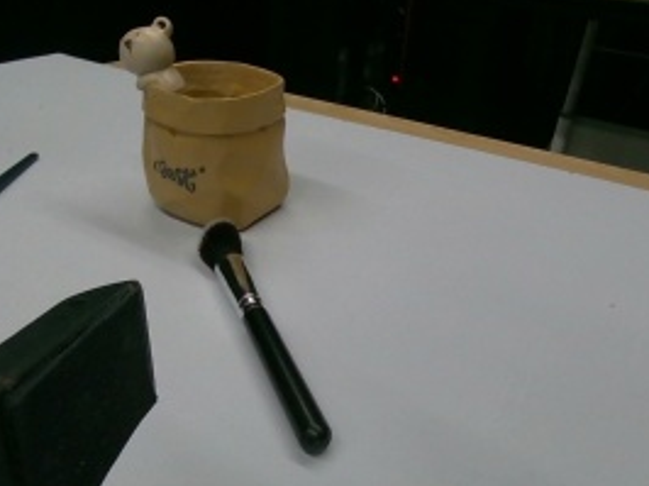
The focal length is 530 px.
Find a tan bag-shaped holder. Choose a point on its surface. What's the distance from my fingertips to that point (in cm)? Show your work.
Where the fingertips would meet: pixel (402, 309), depth ~ 11.2 cm
Tan bag-shaped holder: pixel (215, 123), depth ~ 26.6 cm
Forward = object depth - fingertip depth = 26.6 - 11.2 = 15.4 cm
Right of the fingertips ~ -8.1 cm
Down from the fingertips ~ -8.4 cm
Total distance = sqrt(forward**2 + right**2 + down**2) = sqrt(15.4**2 + (-8.1)**2 + (-8.4)**2) = 19.3 cm
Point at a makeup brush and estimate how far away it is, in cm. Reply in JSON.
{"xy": [218, 243], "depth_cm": 26.7}
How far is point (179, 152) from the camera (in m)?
0.280
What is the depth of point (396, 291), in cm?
26.4
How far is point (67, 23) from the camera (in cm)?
121.7
